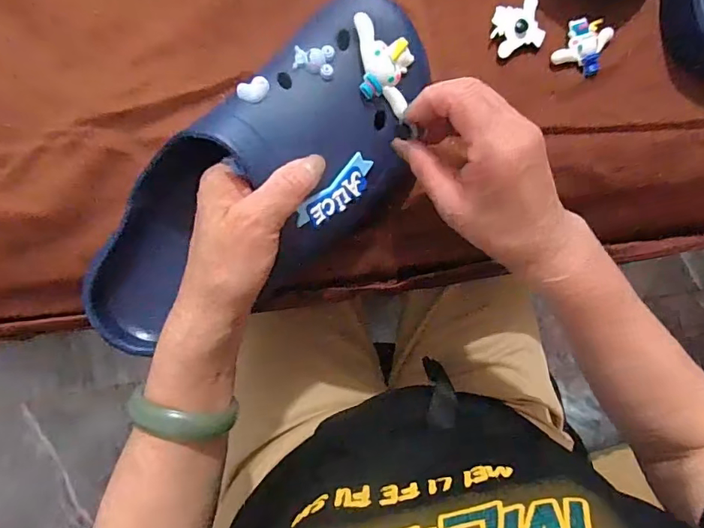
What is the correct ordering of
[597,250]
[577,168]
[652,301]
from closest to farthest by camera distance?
1. [597,250]
2. [577,168]
3. [652,301]

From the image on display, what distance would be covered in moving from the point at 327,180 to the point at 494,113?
4.27 inches

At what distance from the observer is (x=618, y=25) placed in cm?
40.8

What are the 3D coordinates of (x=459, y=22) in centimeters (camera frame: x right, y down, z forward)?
(8.6, -19.0, 39.1)

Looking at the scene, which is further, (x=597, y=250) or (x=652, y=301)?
(x=652, y=301)

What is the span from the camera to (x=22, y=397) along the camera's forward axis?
950mm

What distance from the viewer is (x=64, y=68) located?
1.232 ft

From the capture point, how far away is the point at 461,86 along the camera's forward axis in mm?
276

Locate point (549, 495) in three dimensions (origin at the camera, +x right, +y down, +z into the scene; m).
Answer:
(0.103, 0.121, 0.239)

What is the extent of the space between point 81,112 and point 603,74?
40.7 cm

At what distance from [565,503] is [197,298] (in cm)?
22.6

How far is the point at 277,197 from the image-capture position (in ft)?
0.917

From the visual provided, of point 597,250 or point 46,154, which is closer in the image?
point 597,250

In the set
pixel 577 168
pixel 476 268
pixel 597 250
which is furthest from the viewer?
pixel 577 168

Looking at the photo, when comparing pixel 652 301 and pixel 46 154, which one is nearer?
pixel 46 154

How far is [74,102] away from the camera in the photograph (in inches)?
14.72

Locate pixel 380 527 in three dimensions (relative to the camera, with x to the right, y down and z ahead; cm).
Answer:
(1.5, 14.0, 24.9)

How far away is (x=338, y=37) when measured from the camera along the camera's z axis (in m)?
0.317

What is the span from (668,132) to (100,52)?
1.458 ft

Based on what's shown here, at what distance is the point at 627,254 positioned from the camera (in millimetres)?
432

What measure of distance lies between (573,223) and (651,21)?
24.1 cm

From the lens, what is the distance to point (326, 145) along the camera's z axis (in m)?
0.310

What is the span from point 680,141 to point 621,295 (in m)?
0.188
